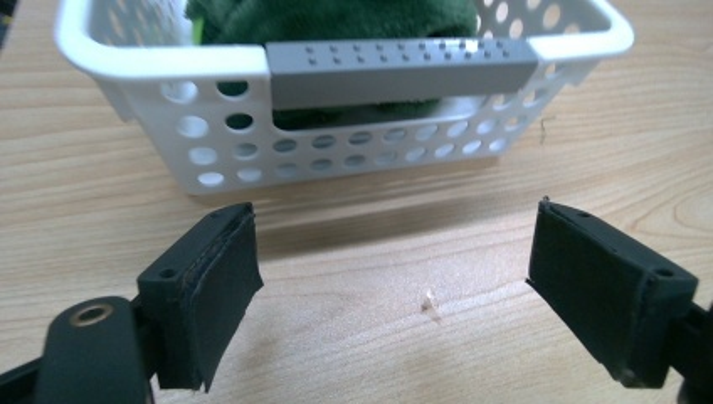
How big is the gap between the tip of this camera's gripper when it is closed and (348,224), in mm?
45

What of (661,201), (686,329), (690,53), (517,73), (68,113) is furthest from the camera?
(690,53)

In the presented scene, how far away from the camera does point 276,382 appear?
12.2 cm

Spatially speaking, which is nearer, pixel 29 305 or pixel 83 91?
pixel 29 305

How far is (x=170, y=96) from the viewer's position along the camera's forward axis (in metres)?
0.099

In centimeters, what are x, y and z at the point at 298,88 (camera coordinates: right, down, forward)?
(-1.5, -3.0, 9.6)

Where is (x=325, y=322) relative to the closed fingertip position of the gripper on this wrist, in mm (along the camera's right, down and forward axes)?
(-21, 37, 21)

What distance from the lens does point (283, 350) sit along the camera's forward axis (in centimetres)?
12.7

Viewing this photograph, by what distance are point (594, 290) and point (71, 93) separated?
0.222m

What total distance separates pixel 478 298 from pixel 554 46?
9.5 cm

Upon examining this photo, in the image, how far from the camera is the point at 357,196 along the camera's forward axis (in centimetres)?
16.5

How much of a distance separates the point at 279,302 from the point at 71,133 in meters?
0.122

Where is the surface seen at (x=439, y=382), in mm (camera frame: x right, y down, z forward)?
(29, 64, 128)

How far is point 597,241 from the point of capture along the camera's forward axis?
0.075 metres

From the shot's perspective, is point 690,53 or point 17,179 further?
point 690,53

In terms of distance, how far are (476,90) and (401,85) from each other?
27 millimetres

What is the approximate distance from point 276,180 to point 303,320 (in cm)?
5.8

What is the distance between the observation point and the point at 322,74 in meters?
0.094

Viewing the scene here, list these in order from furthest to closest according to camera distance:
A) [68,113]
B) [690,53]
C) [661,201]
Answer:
[690,53]
[661,201]
[68,113]

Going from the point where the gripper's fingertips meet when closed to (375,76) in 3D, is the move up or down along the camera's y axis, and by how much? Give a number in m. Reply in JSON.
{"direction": "up", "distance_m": 0.042}

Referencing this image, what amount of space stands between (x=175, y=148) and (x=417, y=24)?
8.6 centimetres

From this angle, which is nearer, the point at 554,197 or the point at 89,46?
the point at 89,46

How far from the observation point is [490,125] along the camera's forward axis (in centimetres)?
15.7

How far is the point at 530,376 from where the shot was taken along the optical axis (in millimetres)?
133

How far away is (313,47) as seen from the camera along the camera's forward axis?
0.095 m

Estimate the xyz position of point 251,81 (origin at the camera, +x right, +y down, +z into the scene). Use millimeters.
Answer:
(-27, -31, 94)

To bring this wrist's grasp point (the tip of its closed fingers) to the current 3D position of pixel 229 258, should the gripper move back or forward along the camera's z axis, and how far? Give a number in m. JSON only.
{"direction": "back", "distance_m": 0.034}
